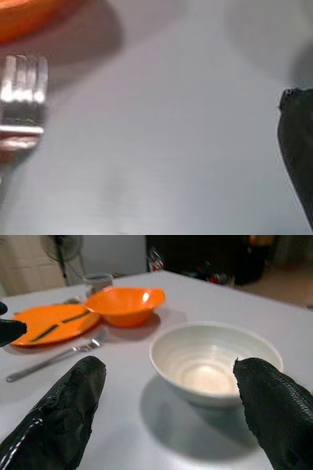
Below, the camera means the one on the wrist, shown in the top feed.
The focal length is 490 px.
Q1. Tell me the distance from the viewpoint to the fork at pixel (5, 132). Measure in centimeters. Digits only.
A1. 26.9

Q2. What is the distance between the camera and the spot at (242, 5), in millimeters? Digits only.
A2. 372

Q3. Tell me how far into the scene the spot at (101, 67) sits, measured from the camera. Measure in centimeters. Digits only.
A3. 31.7

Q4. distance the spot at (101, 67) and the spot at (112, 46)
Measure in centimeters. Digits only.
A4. 2.5

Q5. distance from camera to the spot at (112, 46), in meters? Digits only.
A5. 0.335

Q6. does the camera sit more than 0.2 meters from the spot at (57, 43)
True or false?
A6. True.

